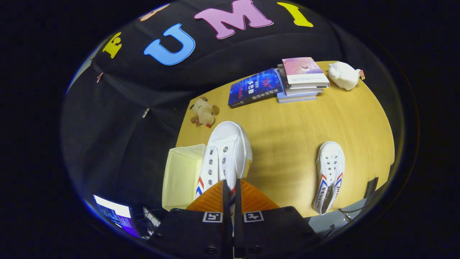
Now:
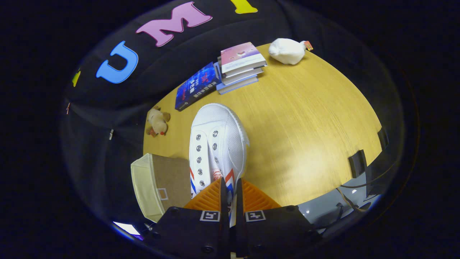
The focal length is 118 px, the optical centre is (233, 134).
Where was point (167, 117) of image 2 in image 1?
[216, 110]
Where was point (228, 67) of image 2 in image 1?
[294, 79]
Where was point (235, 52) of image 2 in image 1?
[298, 65]
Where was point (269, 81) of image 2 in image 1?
[326, 101]
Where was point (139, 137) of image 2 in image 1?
[176, 123]
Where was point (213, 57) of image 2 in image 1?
[272, 63]
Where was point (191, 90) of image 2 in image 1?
[250, 91]
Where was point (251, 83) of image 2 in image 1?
[310, 99]
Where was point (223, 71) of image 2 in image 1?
[289, 82]
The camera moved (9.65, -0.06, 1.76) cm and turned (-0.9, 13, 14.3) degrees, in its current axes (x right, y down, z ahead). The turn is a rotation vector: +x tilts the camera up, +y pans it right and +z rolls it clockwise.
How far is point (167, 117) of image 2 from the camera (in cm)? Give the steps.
Same point in image 1: (216, 110)
Lens distortion: too large to triangulate
Estimated depth ≈ 55.0 cm
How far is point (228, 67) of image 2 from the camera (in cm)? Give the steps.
Same point in image 1: (294, 79)
Lens distortion: too large to triangulate
Estimated depth ≈ 36.1 cm
